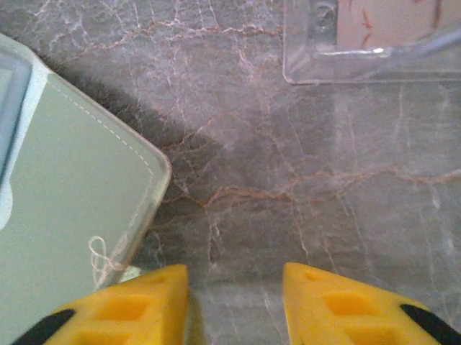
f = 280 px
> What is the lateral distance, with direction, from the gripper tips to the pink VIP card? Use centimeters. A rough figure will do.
4 cm right to line up with the pink VIP card.
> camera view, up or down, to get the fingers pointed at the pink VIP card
It has to go up to point at the pink VIP card.
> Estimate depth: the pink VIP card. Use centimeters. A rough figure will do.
Depth: 8 cm.
